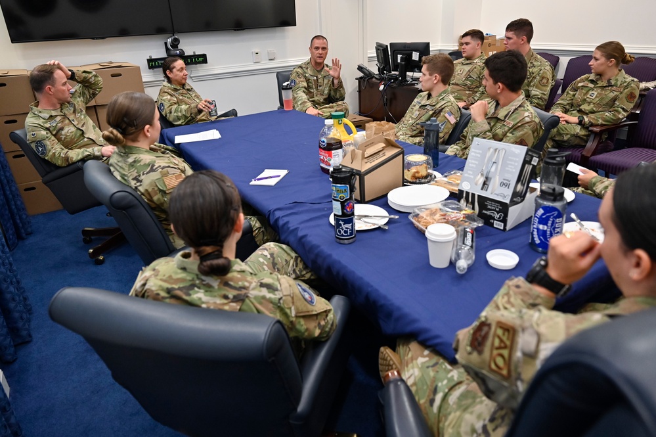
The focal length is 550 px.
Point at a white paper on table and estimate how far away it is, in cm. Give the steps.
Pixel: (197, 137)
Endpoints: (173, 140), (219, 133)
Span in the image = sqrt((219 - 173)^2 + (140 - 133)^2) = 47 px
True span ≈ 26.0 cm
Depth = focal length * true span / span in the image = 550 * 26.0 / 47 = 304.3 cm
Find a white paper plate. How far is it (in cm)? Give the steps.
Pixel: (416, 196)
Endpoints: (387, 198), (448, 192)
Span in the image = sqrt((448 - 387)^2 + (198 - 192)^2) = 61 px
True span ≈ 20.4 cm
Depth = focal length * true span / span in the image = 550 * 20.4 / 61 = 183.9 cm
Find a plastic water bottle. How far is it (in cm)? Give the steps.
Pixel: (463, 249)
Endpoints: (461, 274), (465, 226)
Span in the image = sqrt((465 - 461)^2 + (274 - 226)^2) = 48 px
True span ≈ 12.9 cm
Depth = focal length * true span / span in the image = 550 * 12.9 / 48 = 147.8 cm
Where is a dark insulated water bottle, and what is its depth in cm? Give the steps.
Pixel: (343, 204)
Endpoints: (341, 165), (345, 244)
Span in the image = sqrt((345 - 341)^2 + (244 - 165)^2) = 79 px
True span ≈ 22.5 cm
Depth = focal length * true span / span in the image = 550 * 22.5 / 79 = 156.6 cm
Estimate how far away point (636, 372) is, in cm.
70.9
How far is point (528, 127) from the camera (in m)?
2.374
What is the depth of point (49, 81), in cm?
300.0
